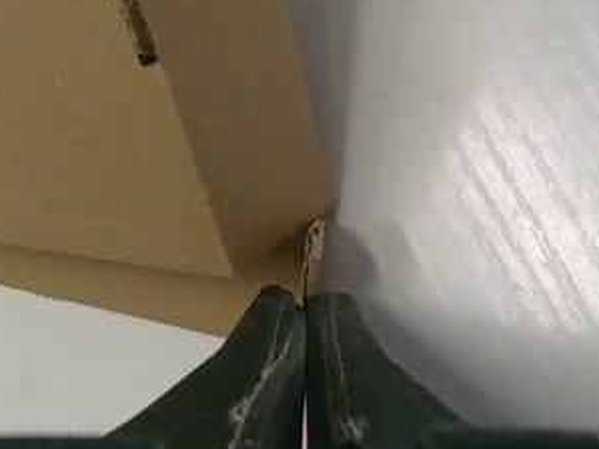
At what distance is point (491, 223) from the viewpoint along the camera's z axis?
0.462 feet

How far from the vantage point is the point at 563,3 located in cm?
13.5

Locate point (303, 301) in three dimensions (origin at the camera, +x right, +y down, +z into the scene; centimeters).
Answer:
(0.1, 1.5, 15.7)

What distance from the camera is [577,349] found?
5.07 inches

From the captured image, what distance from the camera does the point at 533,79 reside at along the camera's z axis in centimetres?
13.7

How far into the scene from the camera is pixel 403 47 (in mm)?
157

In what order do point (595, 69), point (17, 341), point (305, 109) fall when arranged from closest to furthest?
1. point (595, 69)
2. point (305, 109)
3. point (17, 341)

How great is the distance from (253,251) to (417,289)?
32 millimetres

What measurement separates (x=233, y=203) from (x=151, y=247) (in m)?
0.025

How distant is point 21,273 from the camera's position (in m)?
0.240

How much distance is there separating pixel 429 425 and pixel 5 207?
145 mm

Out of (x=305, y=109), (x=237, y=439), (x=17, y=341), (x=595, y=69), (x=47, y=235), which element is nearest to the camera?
(x=237, y=439)

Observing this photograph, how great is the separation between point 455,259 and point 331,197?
0.103ft

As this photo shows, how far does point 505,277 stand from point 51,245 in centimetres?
10.9

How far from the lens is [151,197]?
0.505 feet

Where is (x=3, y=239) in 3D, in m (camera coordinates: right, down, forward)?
(-0.077, 0.004, 0.205)

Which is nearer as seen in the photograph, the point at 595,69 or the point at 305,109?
the point at 595,69

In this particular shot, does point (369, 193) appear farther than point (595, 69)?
Yes

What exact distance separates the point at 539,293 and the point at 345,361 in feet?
0.156

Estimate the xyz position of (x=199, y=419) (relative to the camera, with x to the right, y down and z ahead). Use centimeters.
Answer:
(-1.0, 2.1, 8.3)

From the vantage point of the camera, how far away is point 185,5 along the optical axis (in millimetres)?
134

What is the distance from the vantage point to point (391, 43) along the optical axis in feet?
0.521

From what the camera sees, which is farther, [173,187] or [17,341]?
[17,341]
